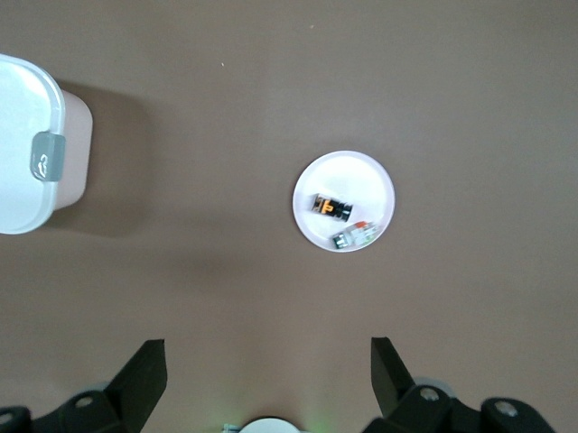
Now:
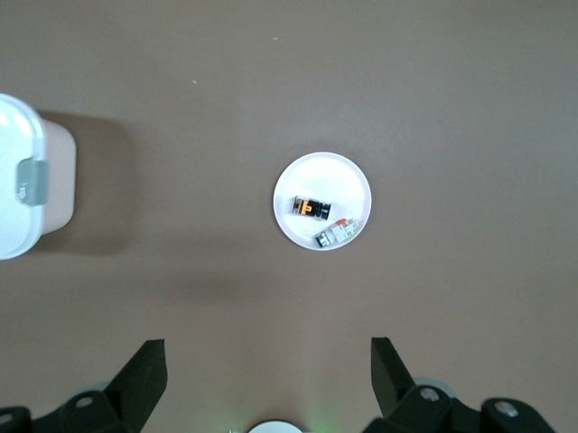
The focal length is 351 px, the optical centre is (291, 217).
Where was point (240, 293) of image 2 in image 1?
[250, 287]
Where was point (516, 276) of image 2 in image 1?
[530, 295]
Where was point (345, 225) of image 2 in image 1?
[365, 228]
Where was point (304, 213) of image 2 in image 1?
[324, 212]
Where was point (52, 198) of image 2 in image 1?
[67, 173]
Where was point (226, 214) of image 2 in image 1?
[243, 205]
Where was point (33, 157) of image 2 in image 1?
[51, 130]
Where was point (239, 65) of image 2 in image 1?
[272, 51]
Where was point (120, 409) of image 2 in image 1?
on the gripper
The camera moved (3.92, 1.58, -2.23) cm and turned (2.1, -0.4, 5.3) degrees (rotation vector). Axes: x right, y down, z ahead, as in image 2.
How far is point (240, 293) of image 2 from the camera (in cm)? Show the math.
In image 1: (250, 287)
Lens distortion: small
Corrected for the turn = (250, 287) rotated by (-2.1, 0.4, -5.3) degrees = (259, 304)
Shift in x = 259 - 240 = 19 px
Pixels from centre = 259 - 291 = -32 px
Depth = (focal length × move right - pixels from centre × move ahead) / shift = (351 × 3.92 - (-32) × (-2.23)) / 19 = (1375.92 - 71.36) / 19 = 1304.56 / 19 = 68.7 cm
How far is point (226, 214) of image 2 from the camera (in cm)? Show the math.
In image 1: (243, 205)
Lens distortion: small
Corrected for the turn = (243, 205) rotated by (-2.1, 0.4, -5.3) degrees = (245, 222)
Shift in x = 245 - 226 = 19 px
Pixels from centre = 245 - 291 = -46 px
Depth = (focal length × move right - pixels from centre × move ahead) / shift = (351 × 3.92 - (-46) × (-2.23)) / 19 = (1375.92 - 102.58) / 19 = 1273.34 / 19 = 67.0 cm
